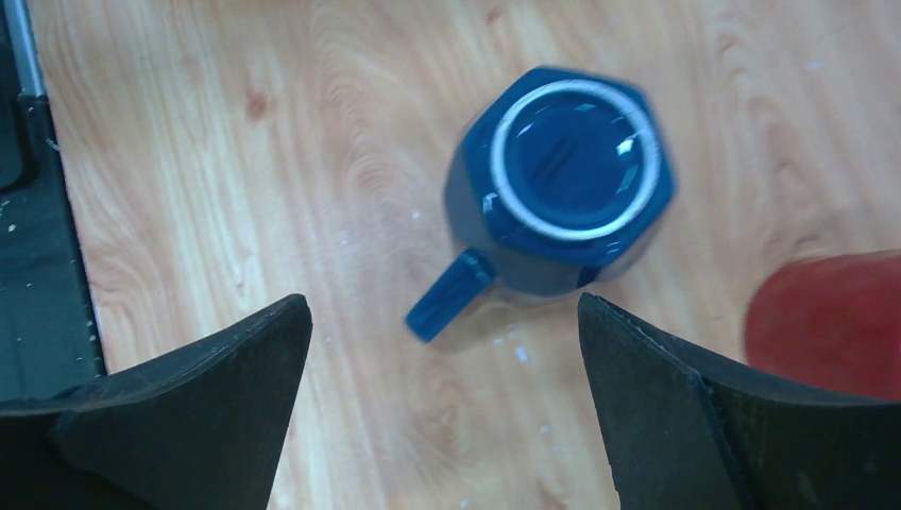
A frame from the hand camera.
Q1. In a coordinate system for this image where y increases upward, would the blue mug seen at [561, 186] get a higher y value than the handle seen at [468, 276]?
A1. yes

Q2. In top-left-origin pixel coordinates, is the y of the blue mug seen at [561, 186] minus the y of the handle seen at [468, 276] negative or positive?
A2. negative

